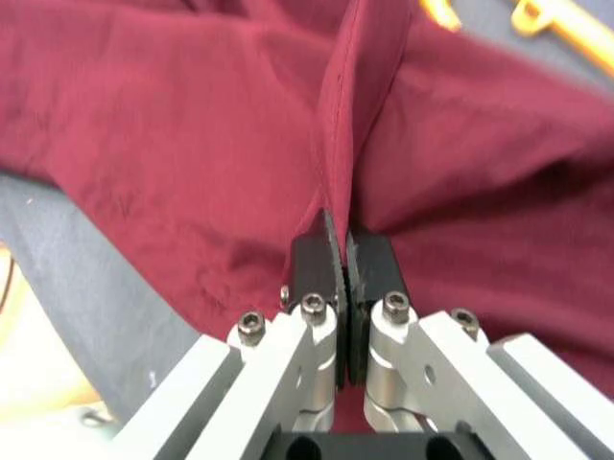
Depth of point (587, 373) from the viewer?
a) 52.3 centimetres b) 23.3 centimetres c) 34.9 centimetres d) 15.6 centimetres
d) 15.6 centimetres
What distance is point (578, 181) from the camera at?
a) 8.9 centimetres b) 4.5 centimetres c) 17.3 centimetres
c) 17.3 centimetres
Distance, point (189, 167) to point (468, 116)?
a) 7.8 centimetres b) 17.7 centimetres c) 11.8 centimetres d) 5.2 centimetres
b) 17.7 centimetres
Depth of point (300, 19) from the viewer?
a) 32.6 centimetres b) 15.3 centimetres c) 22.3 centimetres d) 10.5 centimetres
c) 22.3 centimetres
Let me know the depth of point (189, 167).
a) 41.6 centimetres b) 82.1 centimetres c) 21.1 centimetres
c) 21.1 centimetres
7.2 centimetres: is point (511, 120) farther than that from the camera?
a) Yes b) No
a) Yes
